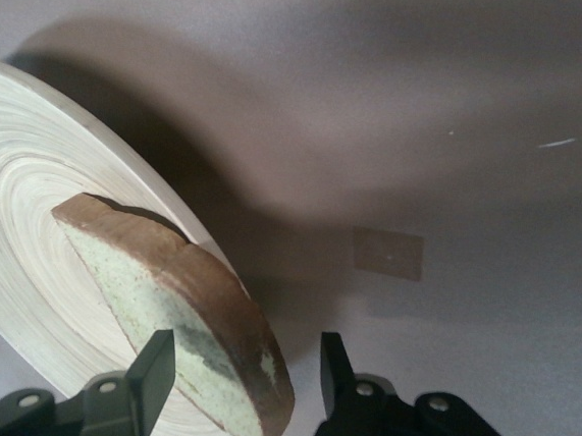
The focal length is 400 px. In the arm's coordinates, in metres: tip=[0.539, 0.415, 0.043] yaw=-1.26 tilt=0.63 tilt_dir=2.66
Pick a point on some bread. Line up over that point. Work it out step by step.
Bread: pixel (182, 310)
Going straight down, the gripper lands at: (249, 351)
Gap right in the image ~ -0.016 m
Gap up in the image ~ 0.030 m
Image right, in the arm's axes = (cos(yaw), sin(yaw)) = (cos(-1.26), sin(-1.26)) = (0.306, -0.952)
Image up, in the arm's axes = (-sin(yaw), cos(yaw)) = (0.952, 0.306)
Move = gap right * image right + gap up * image up = -0.016 * (0.306, -0.952) + 0.030 * (0.952, 0.306) = (0.024, 0.024) m
Goal = tip + move = (0.539, 0.415) + (0.024, 0.024) = (0.563, 0.439) m
Length of the move = sqrt(0.024**2 + 0.024**2) = 0.034 m
Already lined up (within 0.02 m)? 0.034 >= 0.02, so no
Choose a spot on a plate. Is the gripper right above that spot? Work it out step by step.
Plate: pixel (8, 197)
Going straight down, the gripper lands at: (249, 351)
Gap right in the image ~ -0.198 m
Gap up in the image ~ 0.010 m
Image right, in the arm's axes = (cos(yaw), sin(yaw)) = (cos(-1.26), sin(-1.26)) = (0.306, -0.952)
Image up, in the arm's axes = (-sin(yaw), cos(yaw)) = (0.952, 0.306)
Move = gap right * image right + gap up * image up = -0.198 * (0.306, -0.952) + 0.010 * (0.952, 0.306) = (-0.051, 0.192) m
Goal = tip + move = (0.539, 0.415) + (-0.051, 0.192) = (0.488, 0.607) m
Length of the move = sqrt((-0.051)**2 + 0.192**2) = 0.199 m
Lined up (within 0.02 m)? 0.199 >= 0.02, so no
